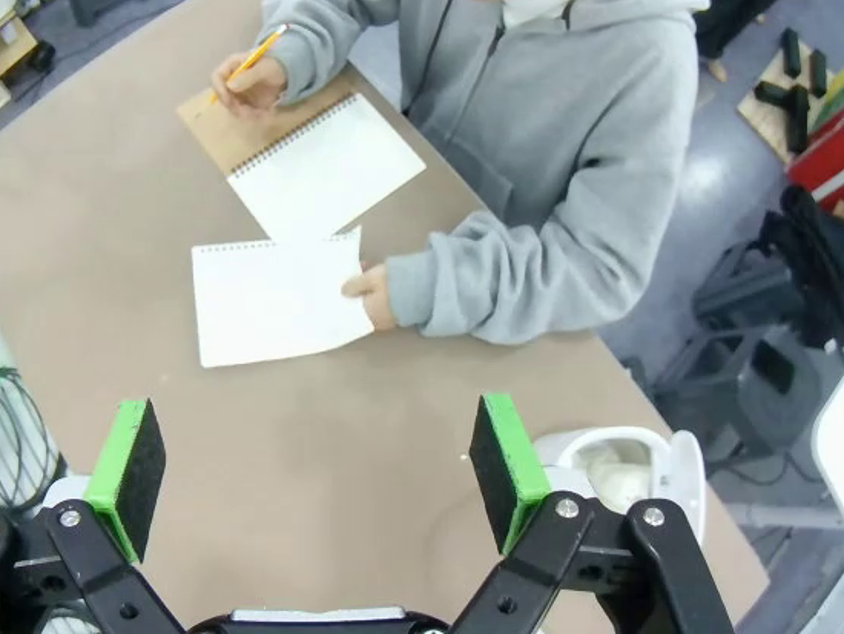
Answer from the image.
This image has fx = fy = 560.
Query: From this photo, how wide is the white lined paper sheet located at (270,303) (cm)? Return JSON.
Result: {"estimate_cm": 16.7}
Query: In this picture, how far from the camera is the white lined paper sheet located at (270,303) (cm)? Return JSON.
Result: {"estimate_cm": 63.2}
